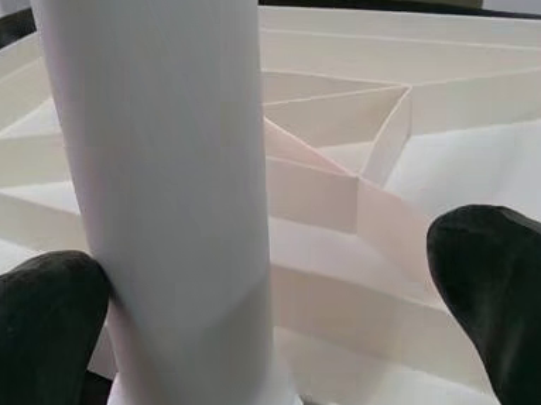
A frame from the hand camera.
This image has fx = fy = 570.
pixel (132, 150) range from camera (millimetres):
84
camera depth of pixel (510, 297) (millimetres):
82
pixel (163, 357) depth (from camera) (millimetres):
97
farther object (pixel (44, 305) | pixel (537, 138)):
pixel (537, 138)
Euclidean distance pixel (537, 138) to pixel (163, 357) (millimetres):
197
distance from camera to pixel (98, 218) (millimetres):
92
pixel (478, 213) observed depth (millimetres):
99
pixel (44, 305)–pixel (98, 218) distance (millimetres):
22
